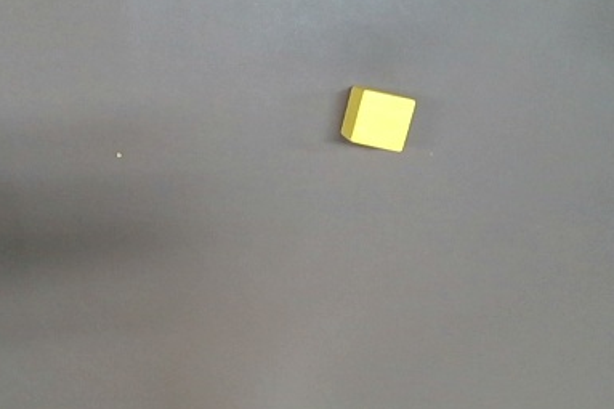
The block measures 0.06 m across.
